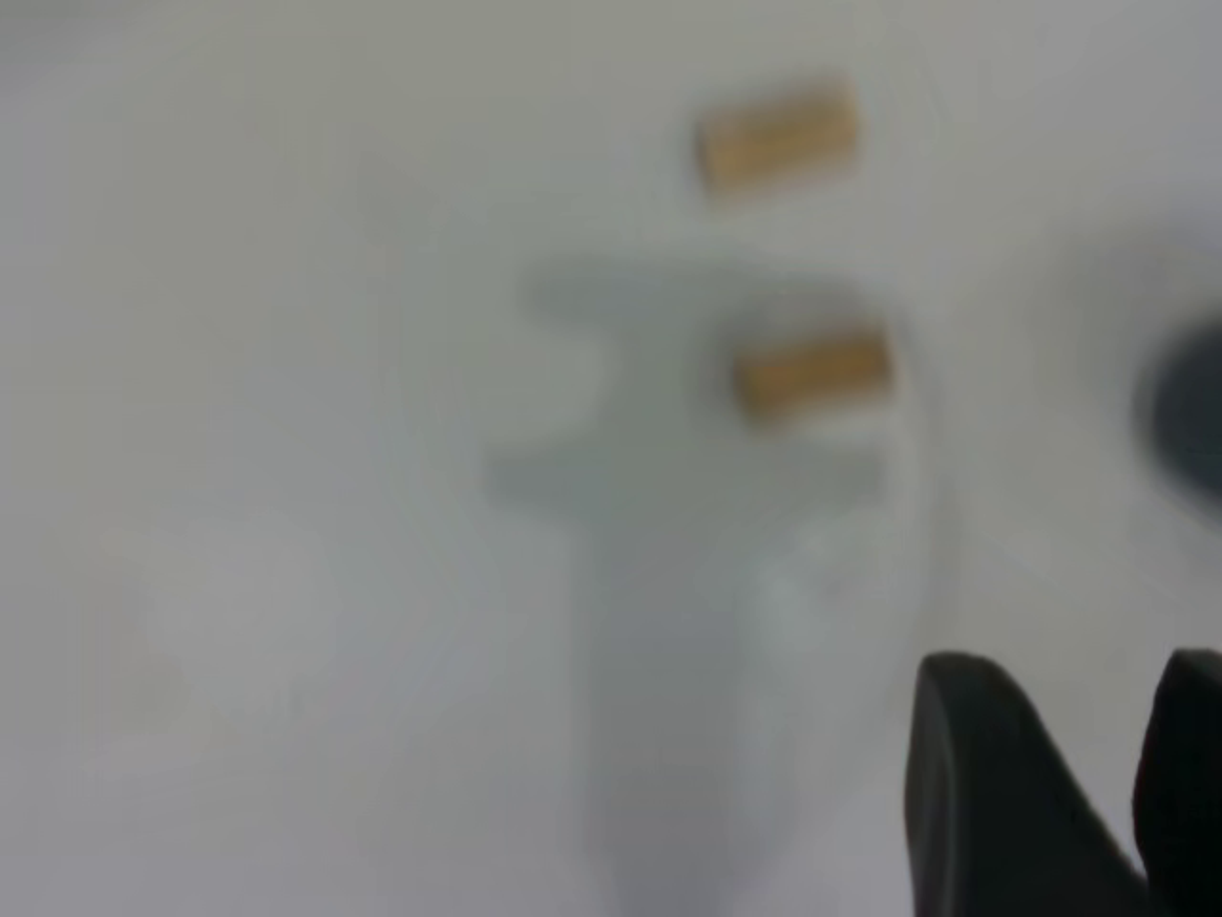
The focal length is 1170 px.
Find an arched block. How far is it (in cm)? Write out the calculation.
Pixel: (810, 371)
Opposite edges: (738, 392), (891, 358)
Apparent size = √((891 − 738)² + (392 − 358)²) = 157 px
Actual size ≈ 6.2 cm
Distance = focal length × actual size ÷ apparent size = 1170 × 6.2 ÷ 157 = 46.2 cm
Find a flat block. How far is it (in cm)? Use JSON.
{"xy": [776, 138], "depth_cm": 48.2}
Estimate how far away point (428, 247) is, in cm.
51.2
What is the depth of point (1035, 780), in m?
0.098
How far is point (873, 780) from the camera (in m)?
0.509
